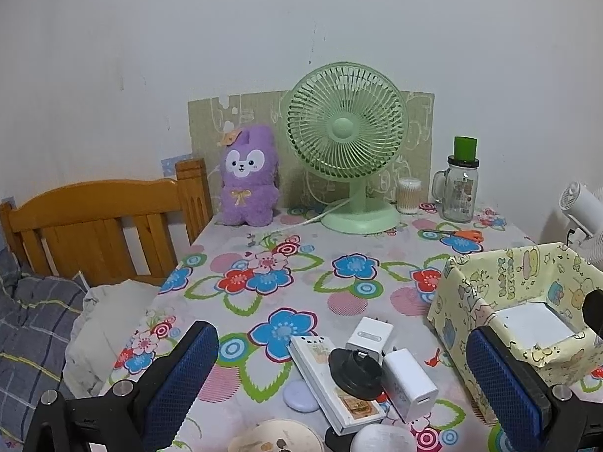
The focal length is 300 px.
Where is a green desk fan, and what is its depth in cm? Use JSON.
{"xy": [344, 115], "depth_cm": 46.8}
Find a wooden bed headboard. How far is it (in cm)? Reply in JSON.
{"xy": [89, 223], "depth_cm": 66.5}
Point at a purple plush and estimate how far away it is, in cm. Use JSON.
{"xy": [248, 167], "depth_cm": 61.5}
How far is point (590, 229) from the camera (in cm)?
65.4
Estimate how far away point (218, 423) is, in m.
0.23
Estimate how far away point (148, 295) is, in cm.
50.6
